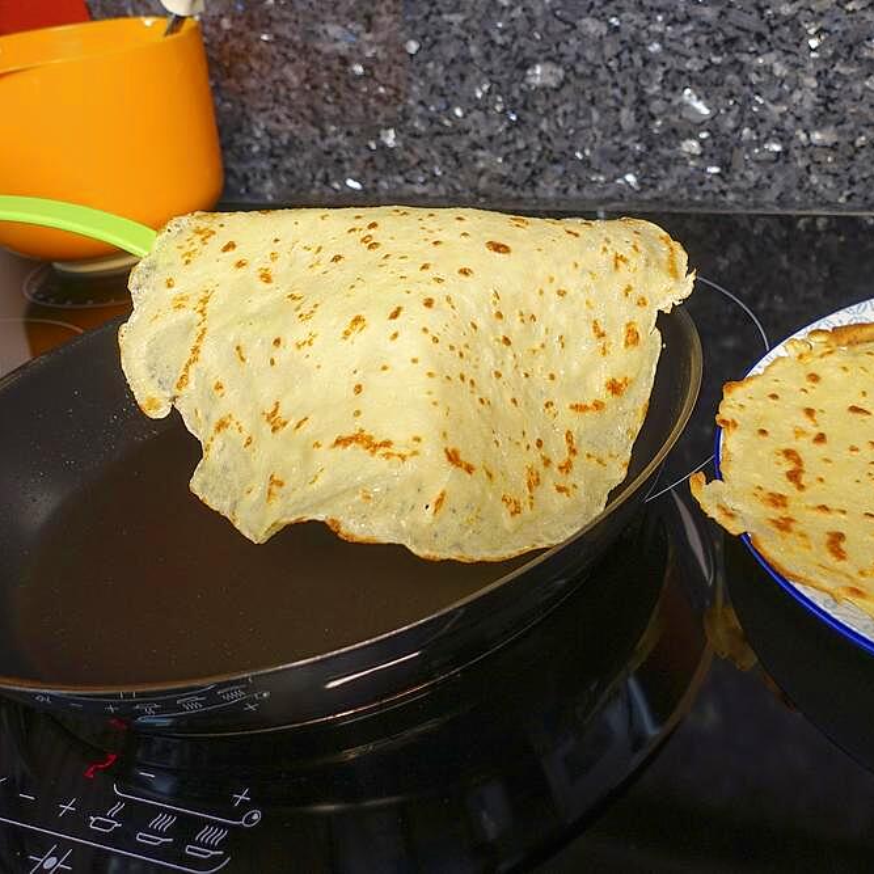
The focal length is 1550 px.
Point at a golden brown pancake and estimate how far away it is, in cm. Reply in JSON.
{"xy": [404, 368], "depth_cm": 64.0}
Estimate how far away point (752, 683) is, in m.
0.617
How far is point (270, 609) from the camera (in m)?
0.639
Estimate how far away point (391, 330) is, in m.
0.648
